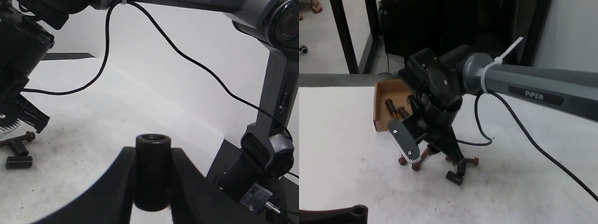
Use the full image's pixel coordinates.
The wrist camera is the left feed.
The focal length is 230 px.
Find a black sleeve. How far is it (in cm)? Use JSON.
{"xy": [153, 175], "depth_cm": 10.5}
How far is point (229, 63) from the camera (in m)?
0.71
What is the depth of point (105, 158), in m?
0.46
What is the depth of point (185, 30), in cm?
73.4
